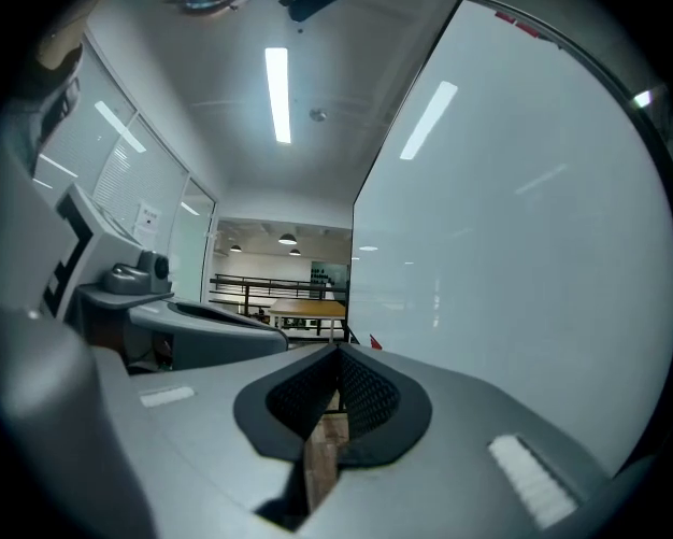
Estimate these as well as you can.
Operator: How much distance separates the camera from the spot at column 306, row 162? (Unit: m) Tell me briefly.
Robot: Maybe 2.34 m.
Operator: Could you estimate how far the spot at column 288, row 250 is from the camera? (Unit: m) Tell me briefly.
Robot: Looks like 3.66 m.
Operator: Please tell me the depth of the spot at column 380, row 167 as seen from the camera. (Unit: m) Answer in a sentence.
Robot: The spot at column 380, row 167 sits about 0.55 m away.
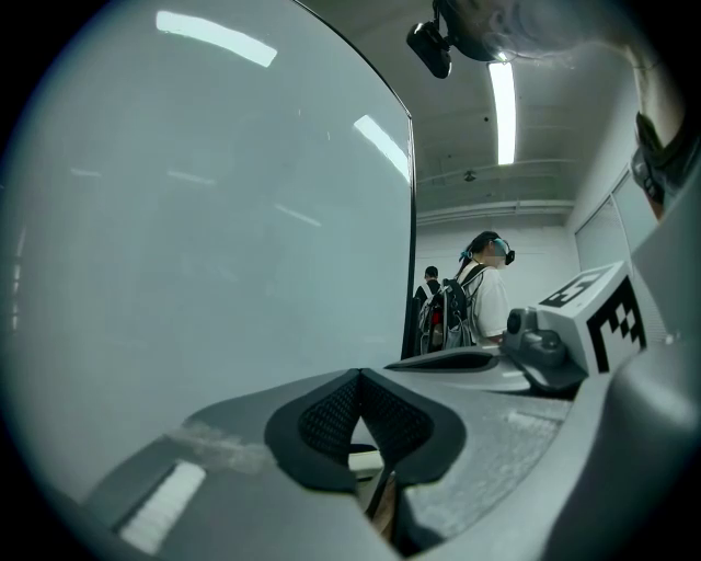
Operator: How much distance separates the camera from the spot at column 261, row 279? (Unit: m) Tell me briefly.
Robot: Maybe 0.12 m.
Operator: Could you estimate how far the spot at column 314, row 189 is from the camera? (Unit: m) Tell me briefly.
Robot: Looks like 0.15 m.
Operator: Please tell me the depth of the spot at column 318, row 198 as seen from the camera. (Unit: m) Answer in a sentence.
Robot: The spot at column 318, row 198 sits about 0.16 m away.
